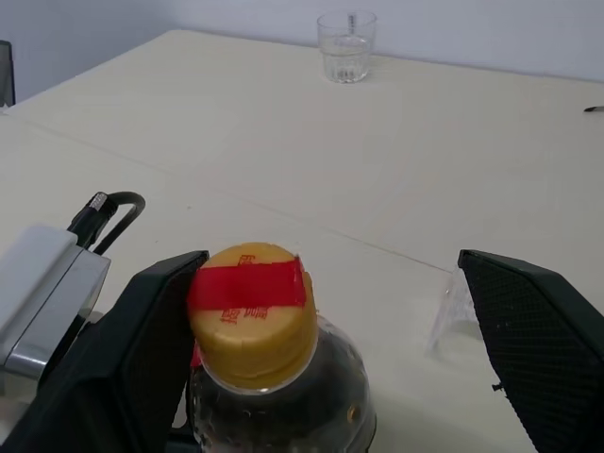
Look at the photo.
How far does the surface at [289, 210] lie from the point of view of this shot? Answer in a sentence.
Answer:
The z-distance from the camera to the surface at [289, 210] is 0.362 m.
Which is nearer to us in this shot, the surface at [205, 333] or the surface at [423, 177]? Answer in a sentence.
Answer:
From the camera's viewpoint, the closer of the surface at [205, 333] and the surface at [423, 177] is the surface at [205, 333].
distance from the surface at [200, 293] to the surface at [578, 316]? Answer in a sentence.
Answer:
The straight-line distance between the surface at [200, 293] and the surface at [578, 316] is 0.073 m.
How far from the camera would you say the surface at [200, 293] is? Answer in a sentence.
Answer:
From the lens, the surface at [200, 293] is about 0.083 m away.
